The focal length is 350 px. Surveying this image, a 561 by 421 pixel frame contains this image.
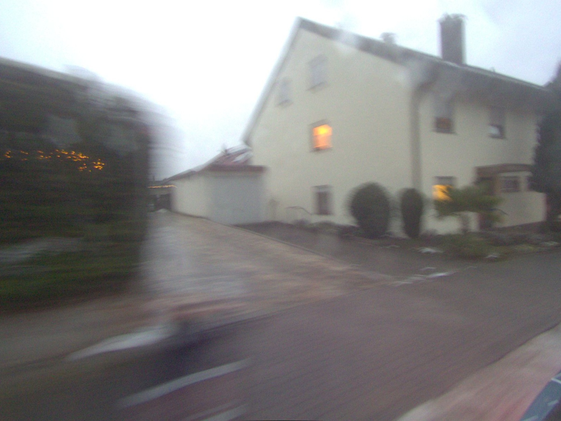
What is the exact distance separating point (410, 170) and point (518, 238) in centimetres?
369

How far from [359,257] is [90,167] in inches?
253

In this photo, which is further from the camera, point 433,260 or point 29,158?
point 433,260

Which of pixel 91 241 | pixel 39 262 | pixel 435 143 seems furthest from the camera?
pixel 435 143

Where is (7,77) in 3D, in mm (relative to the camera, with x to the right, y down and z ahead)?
(-2234, -1049, 2858)

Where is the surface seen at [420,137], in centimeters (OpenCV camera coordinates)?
(477, -240, 1181)

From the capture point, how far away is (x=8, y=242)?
3104mm

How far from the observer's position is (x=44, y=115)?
298cm

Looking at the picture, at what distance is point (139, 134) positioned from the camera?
3.77 metres

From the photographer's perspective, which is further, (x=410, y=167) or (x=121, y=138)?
(x=410, y=167)

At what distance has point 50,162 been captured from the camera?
121 inches

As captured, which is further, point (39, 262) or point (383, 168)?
point (383, 168)

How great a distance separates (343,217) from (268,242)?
6.21 m

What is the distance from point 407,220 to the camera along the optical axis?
9.98m

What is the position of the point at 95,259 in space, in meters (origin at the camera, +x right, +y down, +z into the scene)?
(-1.81, 0.46, 3.42)

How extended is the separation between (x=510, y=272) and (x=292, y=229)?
7.50 meters

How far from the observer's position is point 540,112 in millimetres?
16076

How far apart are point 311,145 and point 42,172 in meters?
14.2

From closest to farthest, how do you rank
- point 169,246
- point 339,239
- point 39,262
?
point 39,262, point 169,246, point 339,239

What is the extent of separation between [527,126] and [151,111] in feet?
55.9

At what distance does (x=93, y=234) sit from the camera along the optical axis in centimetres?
345

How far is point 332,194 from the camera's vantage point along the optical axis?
15.3 m

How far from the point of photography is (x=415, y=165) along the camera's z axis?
1167 cm
